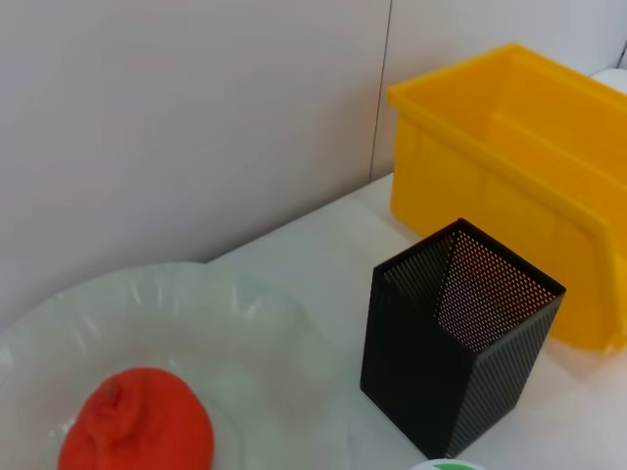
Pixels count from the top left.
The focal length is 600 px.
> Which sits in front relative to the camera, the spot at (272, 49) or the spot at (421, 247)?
the spot at (421, 247)
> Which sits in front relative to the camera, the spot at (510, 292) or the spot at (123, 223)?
the spot at (510, 292)
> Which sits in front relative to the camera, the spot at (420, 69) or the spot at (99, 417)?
the spot at (99, 417)
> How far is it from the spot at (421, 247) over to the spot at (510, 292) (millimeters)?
~57 mm
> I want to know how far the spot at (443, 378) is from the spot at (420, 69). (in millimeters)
~309 mm
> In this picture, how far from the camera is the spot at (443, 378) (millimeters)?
~306 mm
